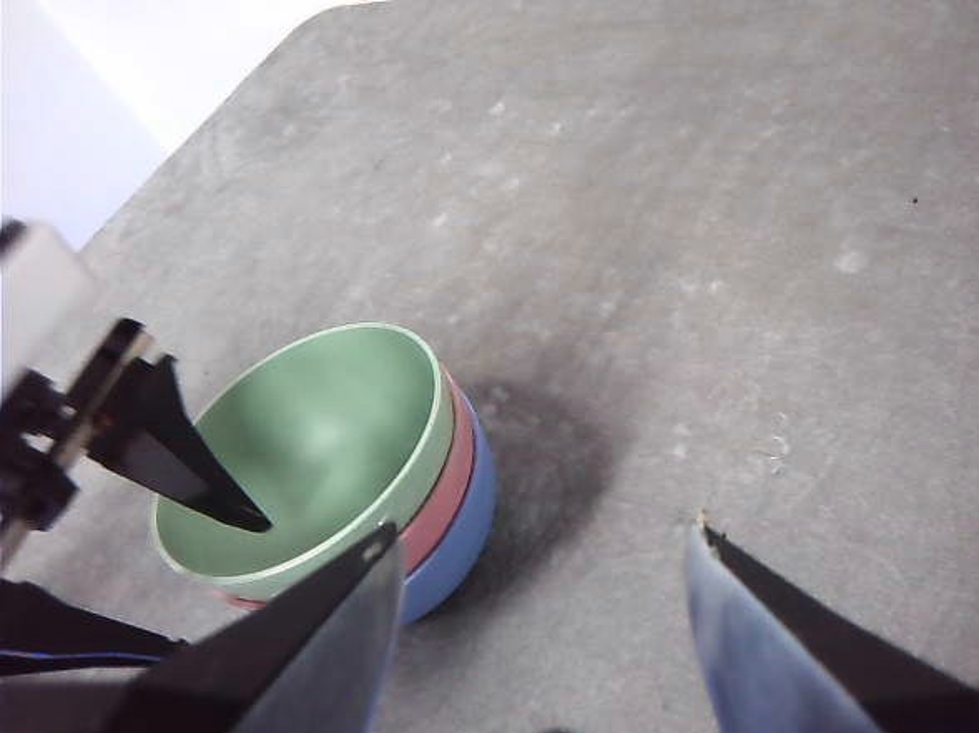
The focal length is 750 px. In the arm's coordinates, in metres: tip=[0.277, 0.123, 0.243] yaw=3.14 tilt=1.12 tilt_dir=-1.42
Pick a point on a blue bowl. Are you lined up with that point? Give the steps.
Blue bowl: pixel (437, 577)
Spot straight below the gripper: below the image
Gap right in the image ~ -0.110 m
Gap up in the image ~ 0.103 m
Image right, in the arm's axes = (cos(yaw), sin(yaw)) = (cos(3.14), sin(3.14)) = (-1.000, 0.002)
Image up, in the arm's axes = (-sin(yaw), cos(yaw)) = (-0.002, -1.000)
Move = gap right * image right + gap up * image up = -0.110 * (-1.000, 0.002) + 0.103 * (-0.002, -1.000) = (0.110, -0.103) m
New position = tip + move = (0.277, 0.123) + (0.110, -0.103) = (0.387, 0.020) m
Length of the move = sqrt(0.110**2 + (-0.103)**2) = 0.151 m
Lined up (within 0.02 m)? 0.151 >= 0.02, so no
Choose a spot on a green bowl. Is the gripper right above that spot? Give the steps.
Green bowl: pixel (334, 431)
Spot straight below the gripper: below the image
Gap right in the image ~ -0.177 m
Gap up in the image ~ 0.199 m
Image right, in the arm's axes = (cos(yaw), sin(yaw)) = (cos(3.14), sin(3.14)) = (-1.000, 0.002)
Image up, in the arm's axes = (-sin(yaw), cos(yaw)) = (-0.002, -1.000)
Move = gap right * image right + gap up * image up = -0.177 * (-1.000, 0.002) + 0.199 * (-0.002, -1.000) = (0.177, -0.199) m
New position = tip + move = (0.277, 0.123) + (0.177, -0.199) = (0.454, -0.076) m
Length of the move = sqrt(0.177**2 + (-0.199)**2) = 0.266 m
Lined up (within 0.02 m)? 0.266 >= 0.02, so no
